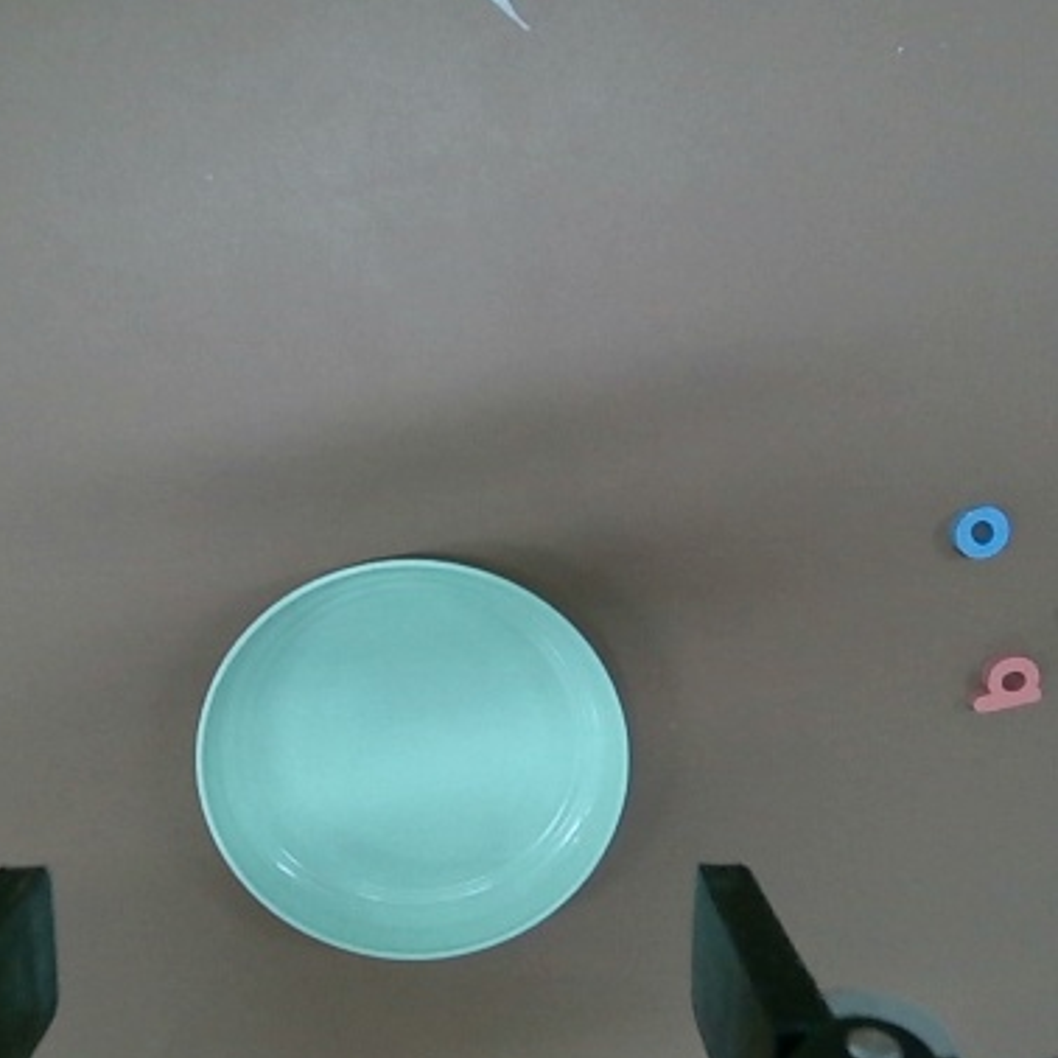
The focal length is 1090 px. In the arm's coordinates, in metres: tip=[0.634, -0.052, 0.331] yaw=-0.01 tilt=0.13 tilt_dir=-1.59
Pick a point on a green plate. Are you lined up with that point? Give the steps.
Green plate: pixel (412, 757)
Spot straight below the gripper: (423, 457)
Offset right in the image: about -0.009 m
Offset up in the image: about -0.144 m
Image right, in the arm's axes = (cos(yaw), sin(yaw)) = (cos(-0.01), sin(-0.01)) = (1.000, -0.010)
Image up, in the arm's axes = (-sin(yaw), cos(yaw)) = (0.010, 1.000)
Move = offset right * image right + offset up * image up = -0.009 * (1.000, -0.010) + (-0.144) * (0.010, 1.000) = (-0.010, -0.144) m
Target = tip + move = (0.634, -0.052) + (-0.010, -0.144) = (0.624, -0.196) m
Length of the move = sqrt((-0.010)^2 + (-0.144)^2) = 0.144 m
Lined up (within 0.02 m)? 0.144 >= 0.02, so no
